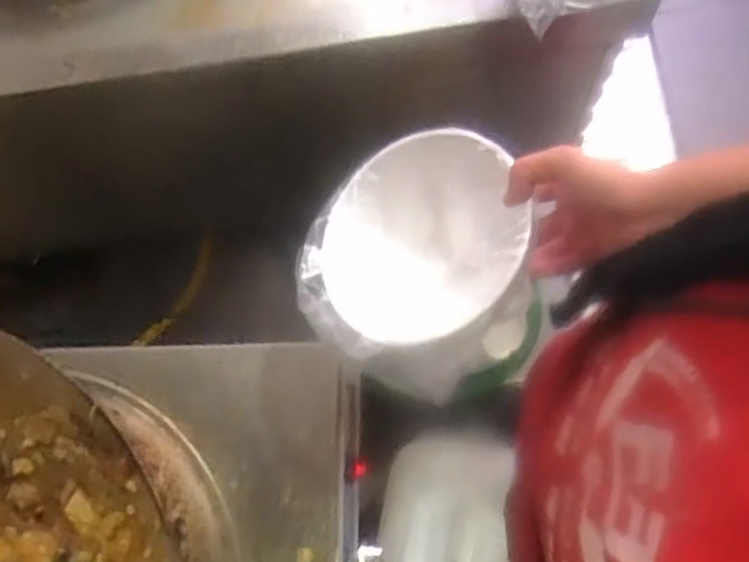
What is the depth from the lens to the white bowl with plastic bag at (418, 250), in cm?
57.8
